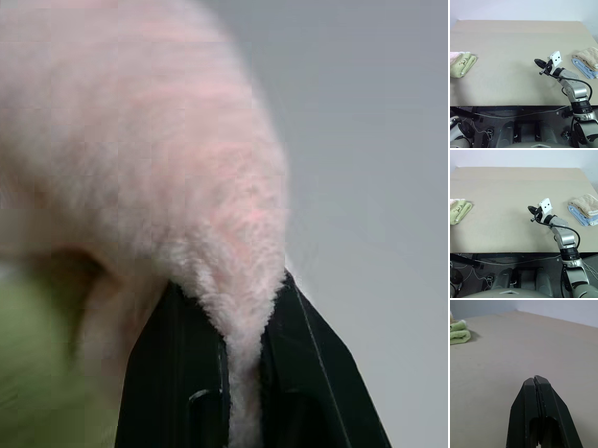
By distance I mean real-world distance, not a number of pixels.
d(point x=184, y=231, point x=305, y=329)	2.6 cm.
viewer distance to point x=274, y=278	7.3 cm.
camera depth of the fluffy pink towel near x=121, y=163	7.8 cm.
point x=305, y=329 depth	7.1 cm.
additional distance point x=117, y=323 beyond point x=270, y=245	2.9 cm.
